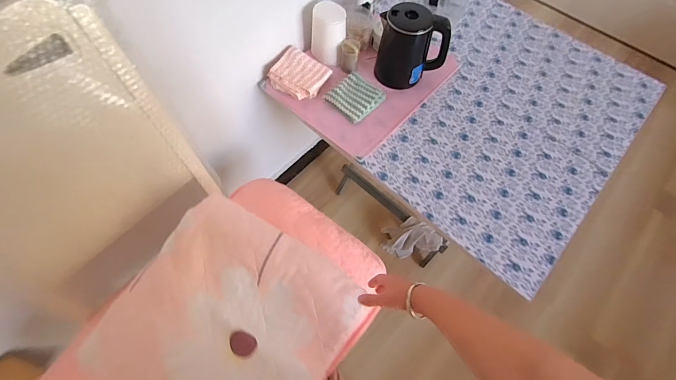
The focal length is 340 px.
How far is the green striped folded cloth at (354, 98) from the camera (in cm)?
87.1
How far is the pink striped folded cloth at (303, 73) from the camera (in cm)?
88.0
